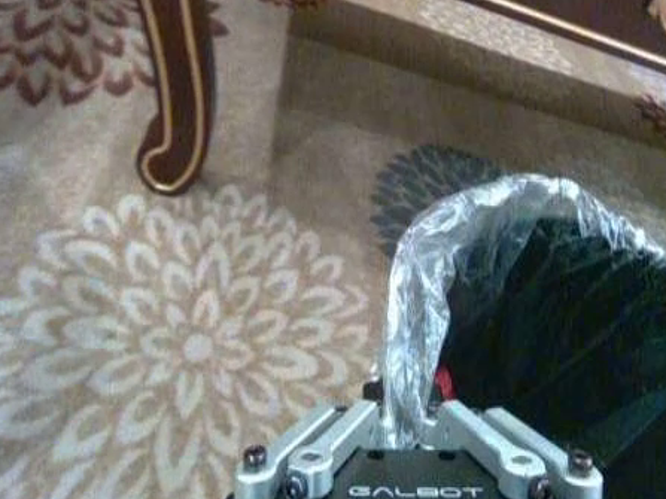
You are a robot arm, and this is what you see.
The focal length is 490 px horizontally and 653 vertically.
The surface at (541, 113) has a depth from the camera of 1086 millimeters.
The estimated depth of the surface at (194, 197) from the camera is 700 millimeters.
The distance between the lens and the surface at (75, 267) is 598 millimeters.
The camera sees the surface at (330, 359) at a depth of 602 millimeters.
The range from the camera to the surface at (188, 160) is 659 millimeters.
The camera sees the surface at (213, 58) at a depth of 629 millimeters.
